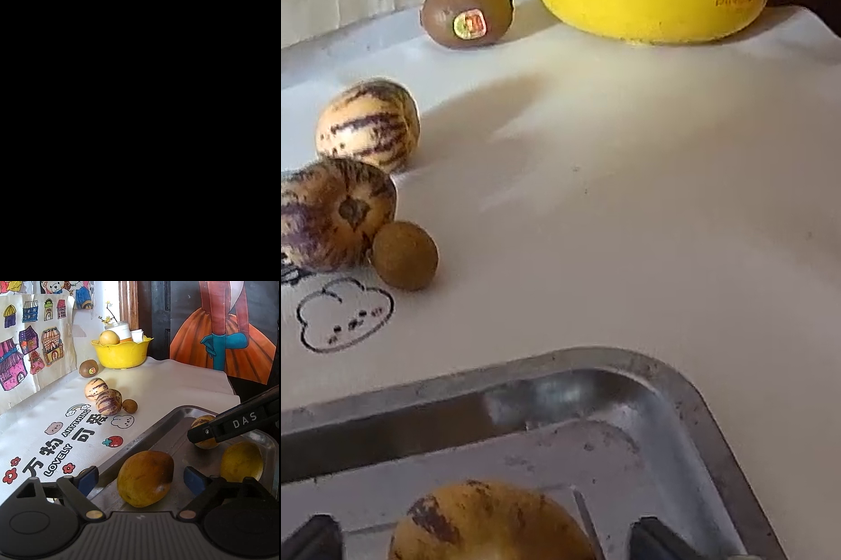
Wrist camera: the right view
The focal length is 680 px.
the kiwi located at x=468, y=9 or the white printed tablecloth located at x=704, y=217 nearer camera = the white printed tablecloth
width of the small longan located at x=403, y=255 = 1.1in
deeper of the metal tray located at x=658, y=378 and the small longan located at x=403, y=255 = the small longan
